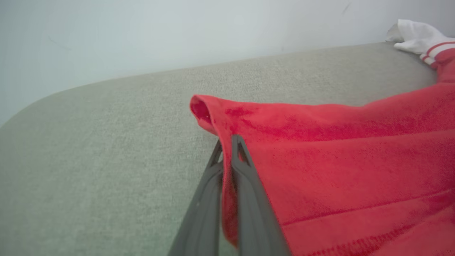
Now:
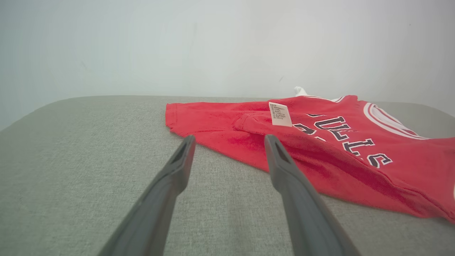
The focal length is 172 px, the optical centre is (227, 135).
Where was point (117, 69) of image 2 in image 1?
[98, 36]
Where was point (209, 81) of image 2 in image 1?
[235, 30]
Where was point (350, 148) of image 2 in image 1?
out of view
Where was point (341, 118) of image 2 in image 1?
out of view
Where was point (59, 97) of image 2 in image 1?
[44, 90]
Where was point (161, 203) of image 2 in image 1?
on the gripper
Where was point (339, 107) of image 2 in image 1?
out of view
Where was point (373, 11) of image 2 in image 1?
out of view
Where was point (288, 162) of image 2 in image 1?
on the gripper
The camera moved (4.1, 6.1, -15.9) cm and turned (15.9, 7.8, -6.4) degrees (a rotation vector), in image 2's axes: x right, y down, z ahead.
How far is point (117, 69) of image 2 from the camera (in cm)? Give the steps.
In image 1: (98, 36)
Lens distortion: too large to triangulate
Estimated depth ≈ 48.9 cm
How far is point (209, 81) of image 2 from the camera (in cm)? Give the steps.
In image 1: (235, 30)
Lens distortion: small
Without the rotation = (235, 30) rotated by (-15.9, -7.8, 6.4) degrees = (220, 87)
Disparity in x = 220 - 209 = 11 px
Pixels from centre = 220 - 227 = -7 px
Depth = (focal length * move right - pixels from centre * move ahead) / disparity = (172 * 4.1 - (-7) * (-15.9)) / 11 = (705.2 - 111.3) / 11 = 593.9 / 11 = 54.0 cm
